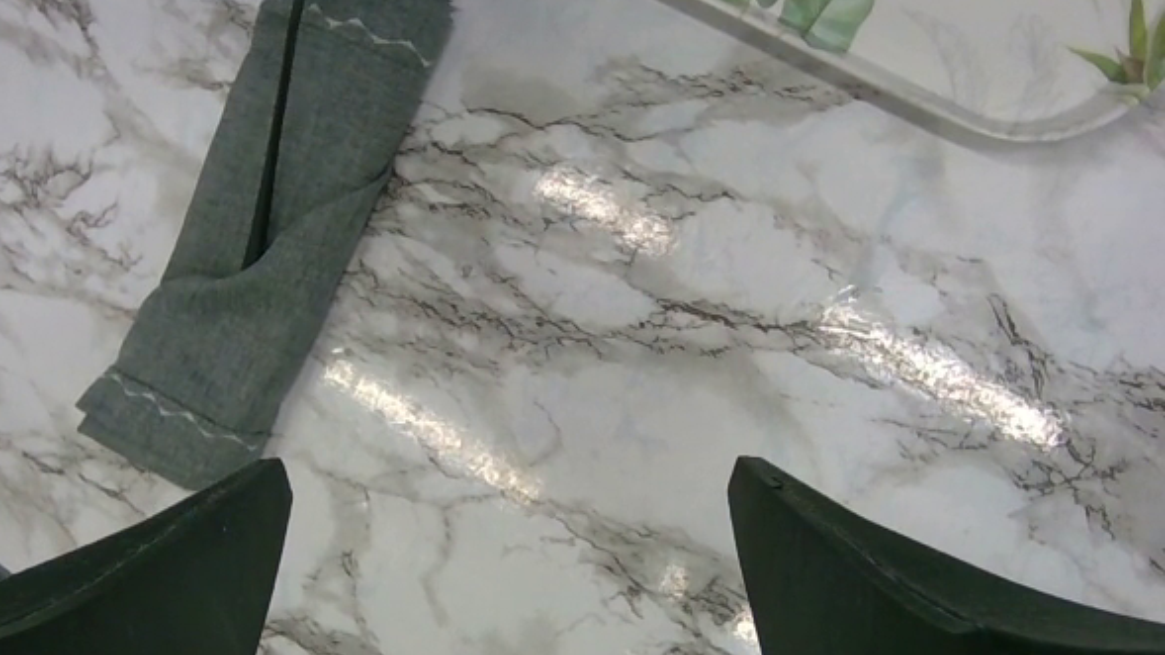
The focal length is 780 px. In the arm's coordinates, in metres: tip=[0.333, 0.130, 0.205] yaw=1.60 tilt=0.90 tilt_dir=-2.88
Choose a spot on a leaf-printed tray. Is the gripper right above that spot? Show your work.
Leaf-printed tray: at (1003, 12)
Spot straight below the gripper: (647, 418)
Gap right in the picture ≈ 0.135 m
Gap up in the picture ≈ 0.151 m
Picture right, in the arm's axes = (cos(yaw), sin(yaw)) = (cos(1.60), sin(1.60)) = (-0.029, 1.000)
Picture up, in the arm's axes = (-sin(yaw), cos(yaw)) = (-1.000, -0.029)
Move = gap right × picture right + gap up × picture up = 0.135 × (-0.029, 1.000) + 0.151 × (-1.000, -0.029) = (-0.155, 0.131) m
Goal = tip + move = (0.333, 0.130) + (-0.155, 0.131) = (0.178, 0.261) m
Length of the move = √((-0.155)² + 0.131²) = 0.203 m
Lined up (within 0.02 m)? 0.203 ≥ 0.02, so no
